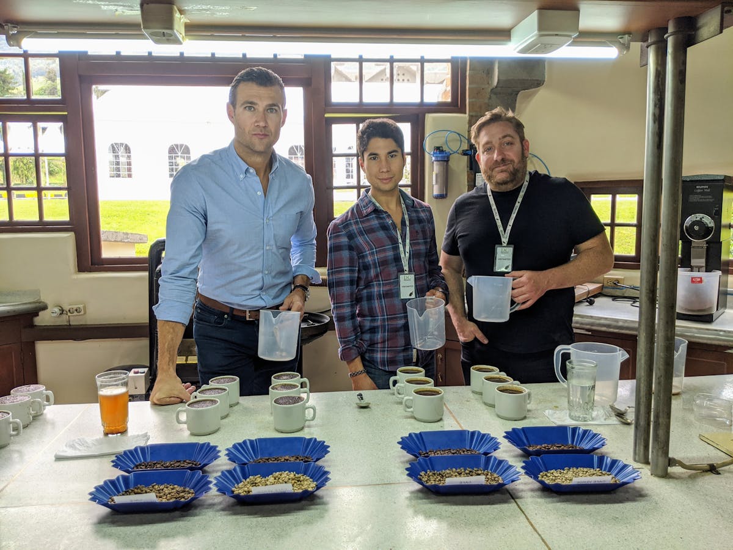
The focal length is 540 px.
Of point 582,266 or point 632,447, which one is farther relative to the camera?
point 582,266

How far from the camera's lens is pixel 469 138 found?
13.4 feet

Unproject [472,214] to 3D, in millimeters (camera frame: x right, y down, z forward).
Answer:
(460, -261, 2336)

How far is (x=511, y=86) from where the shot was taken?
3.91m

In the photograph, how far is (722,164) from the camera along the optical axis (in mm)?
3357

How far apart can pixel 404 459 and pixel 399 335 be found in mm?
850

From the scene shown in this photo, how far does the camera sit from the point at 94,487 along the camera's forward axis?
1164 millimetres

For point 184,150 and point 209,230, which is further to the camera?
point 184,150

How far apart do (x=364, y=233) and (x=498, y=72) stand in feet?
7.53

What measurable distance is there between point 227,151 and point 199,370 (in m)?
0.86

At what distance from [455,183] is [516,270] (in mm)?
2032

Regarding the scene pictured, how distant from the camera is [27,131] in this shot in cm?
394

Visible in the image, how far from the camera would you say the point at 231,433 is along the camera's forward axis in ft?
4.91

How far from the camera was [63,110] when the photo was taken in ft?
12.8

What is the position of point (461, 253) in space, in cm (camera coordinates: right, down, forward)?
(42, -9, 237)

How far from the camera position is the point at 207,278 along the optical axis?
2.08m

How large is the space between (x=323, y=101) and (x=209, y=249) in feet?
7.80

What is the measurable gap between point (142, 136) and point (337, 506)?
3.83 meters

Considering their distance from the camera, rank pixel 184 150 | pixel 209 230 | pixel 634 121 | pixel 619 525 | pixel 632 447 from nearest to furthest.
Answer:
pixel 619 525 < pixel 632 447 < pixel 209 230 < pixel 634 121 < pixel 184 150

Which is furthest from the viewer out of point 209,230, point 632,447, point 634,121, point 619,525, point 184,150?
point 184,150

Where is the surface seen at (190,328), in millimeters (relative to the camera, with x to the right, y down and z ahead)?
(-1145, 347, 3496)

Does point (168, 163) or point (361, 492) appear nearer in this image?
point (361, 492)

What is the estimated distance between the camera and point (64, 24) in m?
1.28
